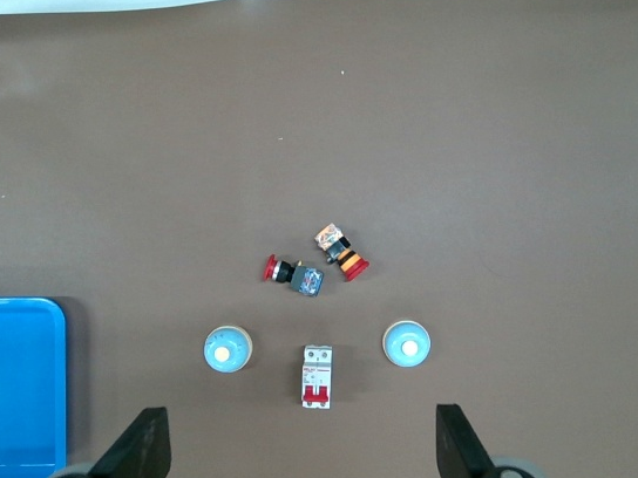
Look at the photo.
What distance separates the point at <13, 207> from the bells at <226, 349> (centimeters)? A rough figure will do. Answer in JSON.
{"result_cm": 37}
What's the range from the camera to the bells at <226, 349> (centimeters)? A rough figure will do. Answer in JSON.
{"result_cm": 59}
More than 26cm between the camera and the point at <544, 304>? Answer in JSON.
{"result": true}
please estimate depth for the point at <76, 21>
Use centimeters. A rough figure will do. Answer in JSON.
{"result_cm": 66}
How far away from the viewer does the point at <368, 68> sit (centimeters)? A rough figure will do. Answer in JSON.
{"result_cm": 64}
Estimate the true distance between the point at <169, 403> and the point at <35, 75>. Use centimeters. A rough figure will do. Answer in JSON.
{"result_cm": 51}
